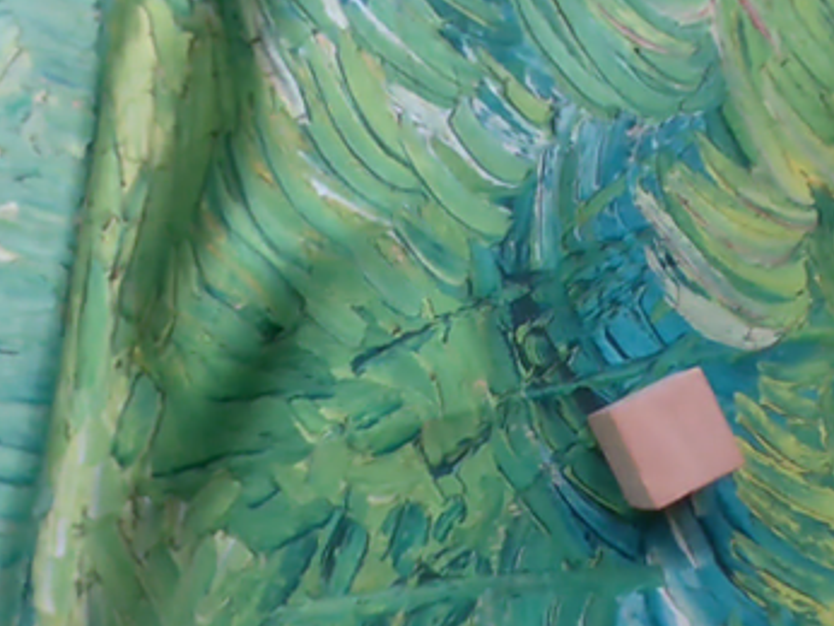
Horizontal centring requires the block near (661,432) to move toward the left.
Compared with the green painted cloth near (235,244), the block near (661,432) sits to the right in the photo.
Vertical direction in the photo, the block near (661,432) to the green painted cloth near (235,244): up.
